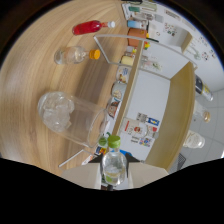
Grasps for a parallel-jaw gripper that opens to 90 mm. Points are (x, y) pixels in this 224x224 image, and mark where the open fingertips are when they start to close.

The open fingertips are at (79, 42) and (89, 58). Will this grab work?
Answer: Yes

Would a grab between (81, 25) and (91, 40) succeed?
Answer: No

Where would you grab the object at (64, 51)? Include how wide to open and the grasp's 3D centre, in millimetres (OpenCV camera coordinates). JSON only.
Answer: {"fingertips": [[77, 45], [83, 66]], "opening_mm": 46, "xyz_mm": [-54, -97, 120]}

